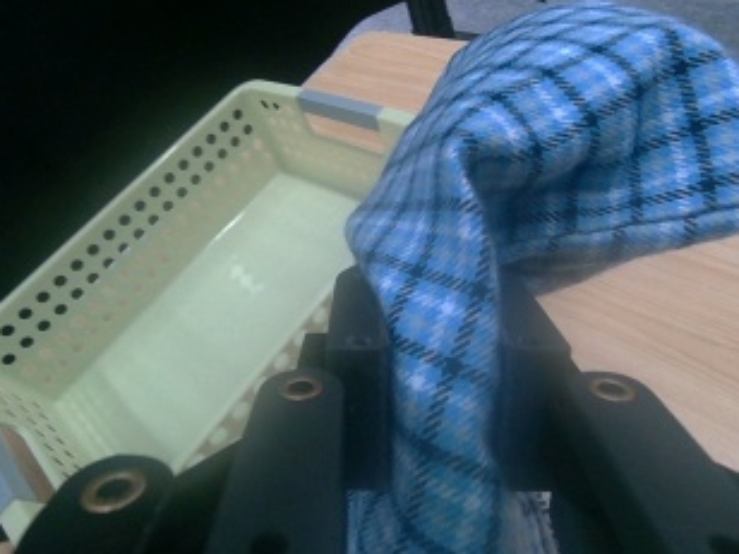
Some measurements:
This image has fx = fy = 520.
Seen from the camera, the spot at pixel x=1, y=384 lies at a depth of 35 centimeters.
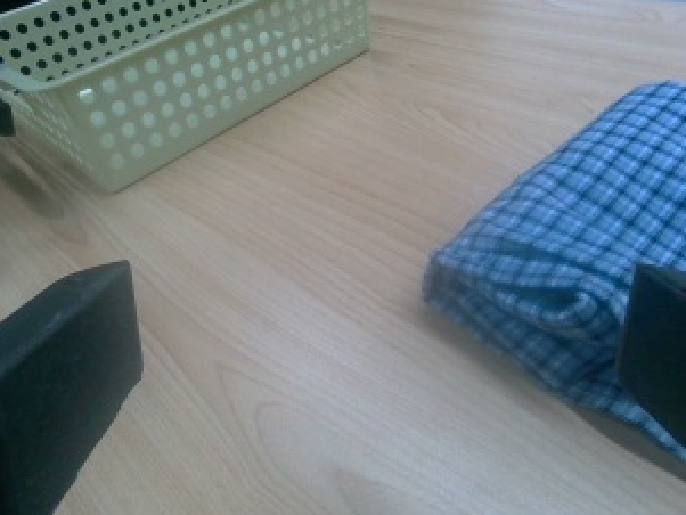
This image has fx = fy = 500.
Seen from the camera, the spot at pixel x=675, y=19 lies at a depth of 42 centimeters.
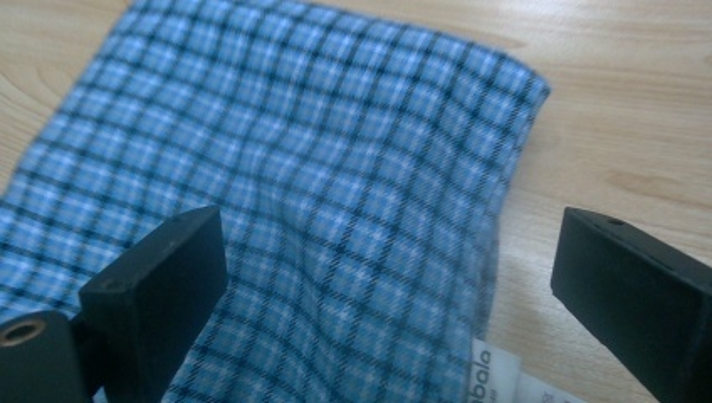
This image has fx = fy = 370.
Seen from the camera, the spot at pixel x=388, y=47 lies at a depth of 11 centimeters.
